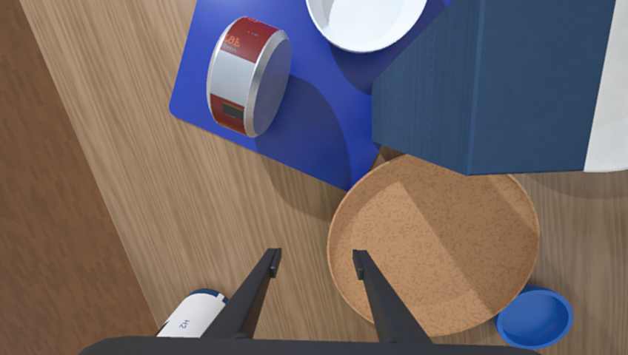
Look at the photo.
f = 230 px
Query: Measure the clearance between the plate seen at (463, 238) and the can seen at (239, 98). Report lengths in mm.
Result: Approximately 98 mm.
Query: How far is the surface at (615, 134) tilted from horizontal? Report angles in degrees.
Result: Approximately 21°.
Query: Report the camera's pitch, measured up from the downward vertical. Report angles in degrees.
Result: Approximately 13°.
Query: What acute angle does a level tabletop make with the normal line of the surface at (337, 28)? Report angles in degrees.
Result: Approximately 89°.
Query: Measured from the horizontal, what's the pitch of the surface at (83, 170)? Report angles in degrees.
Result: Approximately 0°.
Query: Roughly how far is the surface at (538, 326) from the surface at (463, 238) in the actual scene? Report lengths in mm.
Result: Approximately 146 mm.
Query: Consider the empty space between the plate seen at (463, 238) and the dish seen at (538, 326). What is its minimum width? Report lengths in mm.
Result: Approximately 9 mm.
